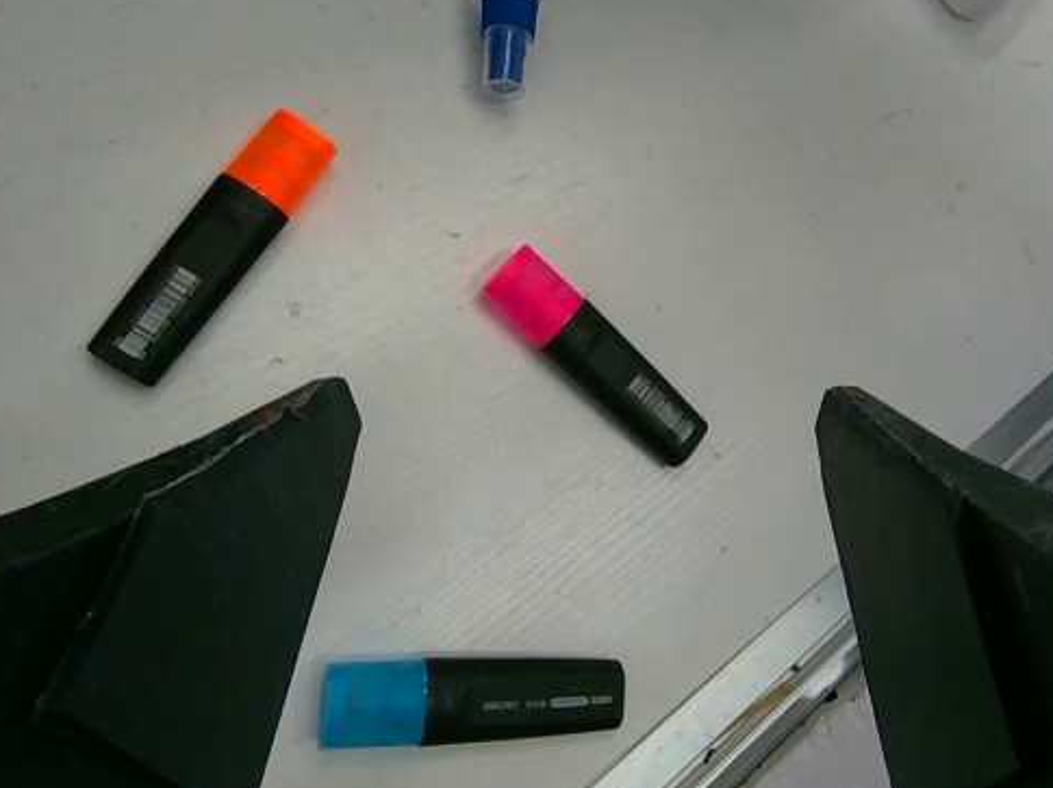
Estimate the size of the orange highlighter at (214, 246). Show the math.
Actual size ~ 10.4 cm
Endpoints: (117, 368), (311, 126)
Size in the image = sqrt((311 - 117)**2 + (368 - 126)**2) = 310 px
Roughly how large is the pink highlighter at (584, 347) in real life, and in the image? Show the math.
Actual size ~ 10.3 cm
Endpoints: (504, 267), (689, 453)
Size in the image = sqrt((689 - 504)**2 + (453 - 267)**2) = 262 px
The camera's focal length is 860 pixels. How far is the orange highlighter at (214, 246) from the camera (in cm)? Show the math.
Distance from the camera = focal length * actual size / size in the image = 860 * 10.4 / 310 = 28.9 cm
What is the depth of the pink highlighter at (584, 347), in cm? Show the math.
Distance from the camera = focal length * actual size / size in the image = 860 * 10.3 / 262 = 33.8 cm
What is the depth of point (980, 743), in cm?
8.4
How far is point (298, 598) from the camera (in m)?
0.127
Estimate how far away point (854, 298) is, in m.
0.398
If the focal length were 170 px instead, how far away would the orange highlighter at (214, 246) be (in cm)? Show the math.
Distance from the camera = focal length * actual size / size in the image = 170 * 10.4 / 310 = 5.7 cm
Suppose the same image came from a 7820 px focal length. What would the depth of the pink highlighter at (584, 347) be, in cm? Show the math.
Distance from the camera = focal length * actual size / size in the image = 7820 * 10.3 / 262 = 307.4 cm
